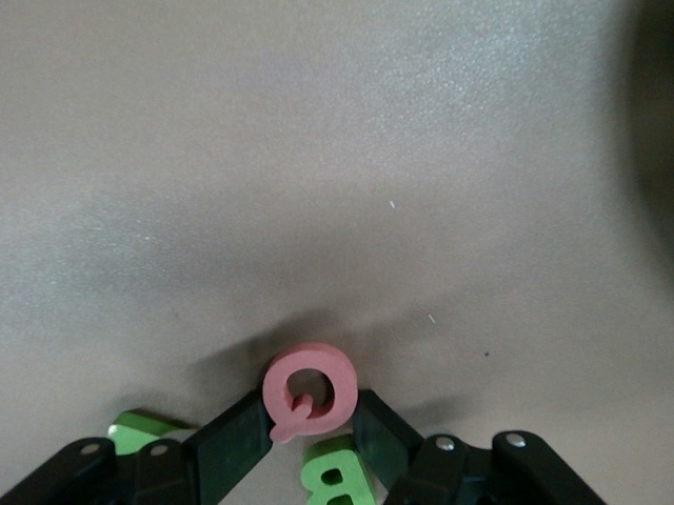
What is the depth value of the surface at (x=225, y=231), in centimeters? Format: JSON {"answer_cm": 13.5}
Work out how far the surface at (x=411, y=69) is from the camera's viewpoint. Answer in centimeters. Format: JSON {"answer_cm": 12.5}
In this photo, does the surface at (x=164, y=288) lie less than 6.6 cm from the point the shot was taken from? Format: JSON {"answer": false}
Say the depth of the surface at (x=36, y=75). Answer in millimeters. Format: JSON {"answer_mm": 128}
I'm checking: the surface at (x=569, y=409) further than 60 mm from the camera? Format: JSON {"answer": true}
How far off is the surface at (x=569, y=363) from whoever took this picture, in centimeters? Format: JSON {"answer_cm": 14.2}
